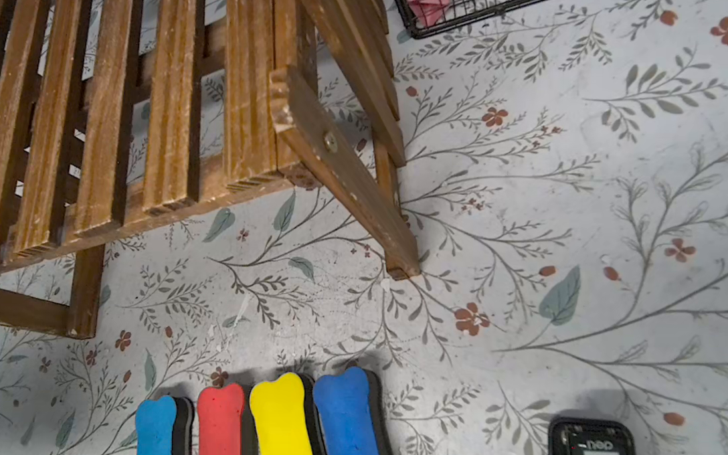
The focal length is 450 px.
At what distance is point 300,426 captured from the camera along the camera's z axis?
0.261 m

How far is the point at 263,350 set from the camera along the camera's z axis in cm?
31.3

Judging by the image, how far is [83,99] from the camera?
9.60 inches

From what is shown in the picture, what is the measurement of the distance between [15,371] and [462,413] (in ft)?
1.344

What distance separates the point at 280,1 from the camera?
0.198 metres

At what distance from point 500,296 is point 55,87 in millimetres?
272

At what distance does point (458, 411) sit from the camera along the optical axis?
255 millimetres

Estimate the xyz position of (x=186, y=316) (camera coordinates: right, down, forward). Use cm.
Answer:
(-14.3, 6.7, 34.7)

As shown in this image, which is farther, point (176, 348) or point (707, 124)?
point (176, 348)

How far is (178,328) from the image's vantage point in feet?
1.132

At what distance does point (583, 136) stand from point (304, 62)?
7.41 inches

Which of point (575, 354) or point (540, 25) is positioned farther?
point (540, 25)

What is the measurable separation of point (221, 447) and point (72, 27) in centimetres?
24.8

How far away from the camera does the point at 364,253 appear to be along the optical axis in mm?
313

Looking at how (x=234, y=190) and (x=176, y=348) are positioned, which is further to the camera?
(x=176, y=348)

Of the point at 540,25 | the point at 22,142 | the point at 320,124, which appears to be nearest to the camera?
the point at 320,124

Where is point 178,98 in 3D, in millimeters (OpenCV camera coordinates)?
(-83, -53, 201)

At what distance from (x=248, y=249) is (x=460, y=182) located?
0.166 m

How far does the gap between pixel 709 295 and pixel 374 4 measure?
26.5 cm

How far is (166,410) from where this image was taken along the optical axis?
11.73 inches

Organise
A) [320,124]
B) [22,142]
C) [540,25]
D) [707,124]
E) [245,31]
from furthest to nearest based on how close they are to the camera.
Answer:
[540,25]
[707,124]
[22,142]
[245,31]
[320,124]

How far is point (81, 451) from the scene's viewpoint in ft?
1.100

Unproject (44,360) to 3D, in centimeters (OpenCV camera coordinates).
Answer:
(-29.4, 11.4, 38.5)
